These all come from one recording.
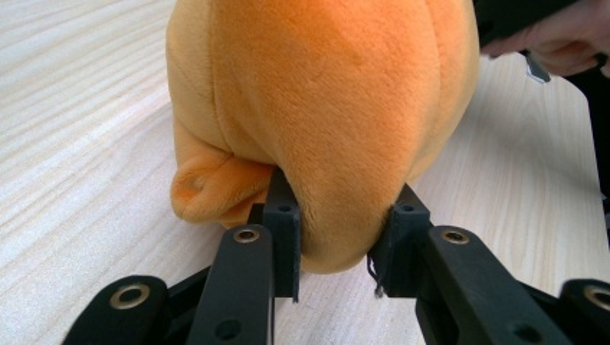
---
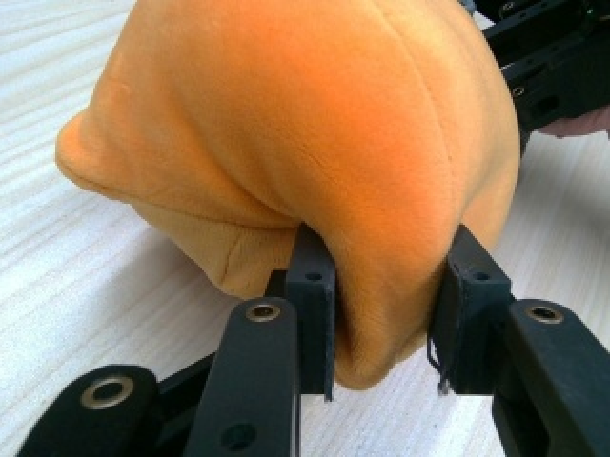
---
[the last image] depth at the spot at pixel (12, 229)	15.3 cm
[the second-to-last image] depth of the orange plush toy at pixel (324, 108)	7.1 cm
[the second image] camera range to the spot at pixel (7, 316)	13.7 cm
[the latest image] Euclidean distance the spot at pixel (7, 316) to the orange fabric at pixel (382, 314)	12.1 cm
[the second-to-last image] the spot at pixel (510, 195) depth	21.4 cm
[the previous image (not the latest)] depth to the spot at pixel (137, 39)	19.8 cm
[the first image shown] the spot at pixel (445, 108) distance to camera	8.4 cm
